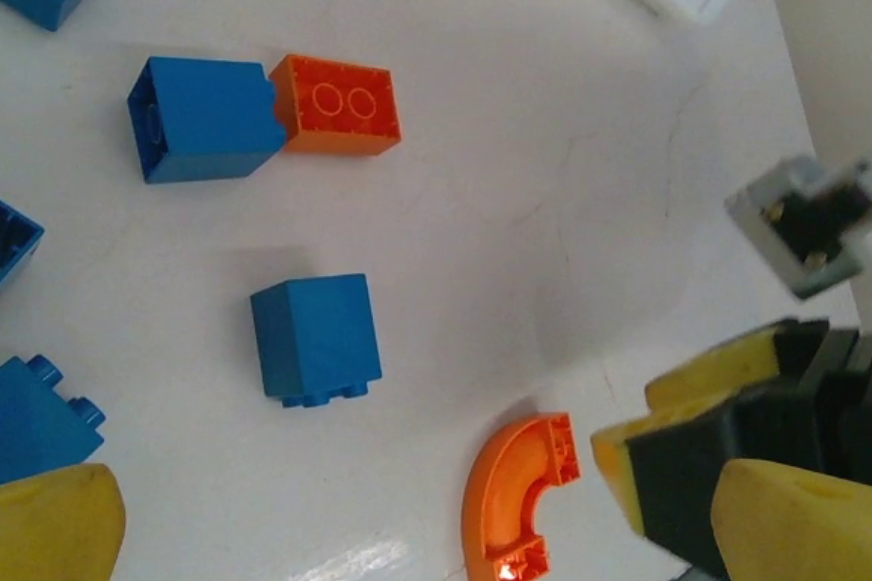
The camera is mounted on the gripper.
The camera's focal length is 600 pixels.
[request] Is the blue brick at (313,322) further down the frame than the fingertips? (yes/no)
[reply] No
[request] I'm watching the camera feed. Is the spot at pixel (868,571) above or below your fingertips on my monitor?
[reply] Below
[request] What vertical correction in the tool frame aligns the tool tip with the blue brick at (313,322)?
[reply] Down 2.9 centimeters
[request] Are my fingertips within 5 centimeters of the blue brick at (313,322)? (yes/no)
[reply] No
